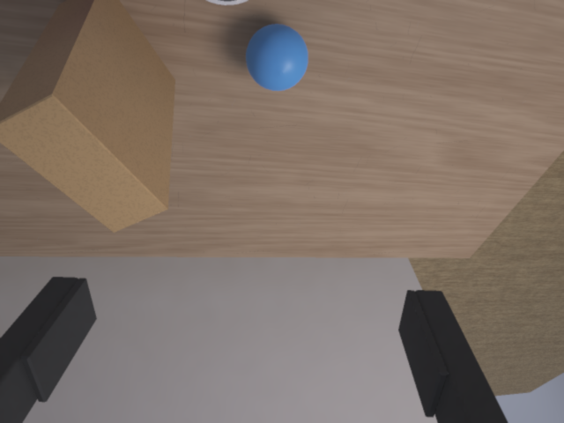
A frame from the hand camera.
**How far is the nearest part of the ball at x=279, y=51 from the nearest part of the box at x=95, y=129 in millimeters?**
73

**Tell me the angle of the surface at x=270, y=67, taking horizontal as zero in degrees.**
23

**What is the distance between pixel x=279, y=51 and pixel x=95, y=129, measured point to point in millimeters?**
174

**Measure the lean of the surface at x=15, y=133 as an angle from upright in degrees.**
90

